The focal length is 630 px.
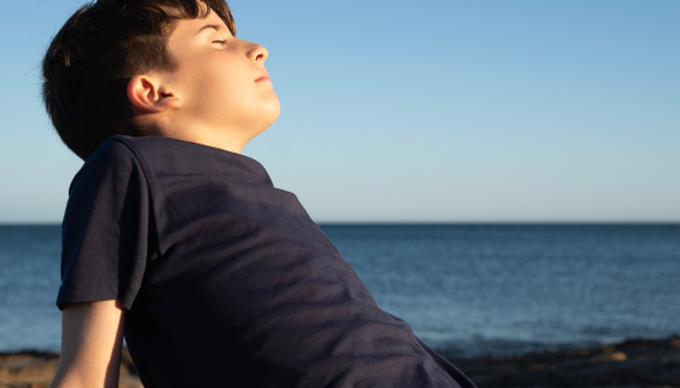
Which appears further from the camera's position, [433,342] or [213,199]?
[433,342]

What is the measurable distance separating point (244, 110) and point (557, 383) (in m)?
7.04

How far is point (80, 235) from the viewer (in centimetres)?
119

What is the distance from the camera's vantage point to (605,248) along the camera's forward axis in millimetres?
69882

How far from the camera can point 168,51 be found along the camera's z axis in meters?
1.63

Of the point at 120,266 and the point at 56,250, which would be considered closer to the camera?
the point at 120,266

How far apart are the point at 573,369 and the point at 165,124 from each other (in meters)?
7.63

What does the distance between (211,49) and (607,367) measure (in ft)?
24.7

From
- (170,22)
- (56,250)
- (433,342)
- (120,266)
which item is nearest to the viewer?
(120,266)

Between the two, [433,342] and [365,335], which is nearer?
[365,335]

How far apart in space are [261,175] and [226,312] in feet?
1.65

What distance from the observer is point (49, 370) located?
9.24 meters

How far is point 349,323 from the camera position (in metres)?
1.30

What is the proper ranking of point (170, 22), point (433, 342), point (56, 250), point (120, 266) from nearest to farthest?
point (120, 266) < point (170, 22) < point (433, 342) < point (56, 250)

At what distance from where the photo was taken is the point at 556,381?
7607 millimetres

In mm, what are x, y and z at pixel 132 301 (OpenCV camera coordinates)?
(-399, 207, 1210)

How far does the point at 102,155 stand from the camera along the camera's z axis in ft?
4.17

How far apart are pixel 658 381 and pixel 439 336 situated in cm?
1010

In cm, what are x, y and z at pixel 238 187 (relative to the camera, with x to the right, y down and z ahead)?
(-23, -1, 143)

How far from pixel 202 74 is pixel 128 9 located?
31cm

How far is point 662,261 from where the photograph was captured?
163 ft

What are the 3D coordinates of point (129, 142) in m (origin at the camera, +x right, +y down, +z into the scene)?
(-0.44, -0.11, 1.30)

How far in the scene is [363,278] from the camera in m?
34.9
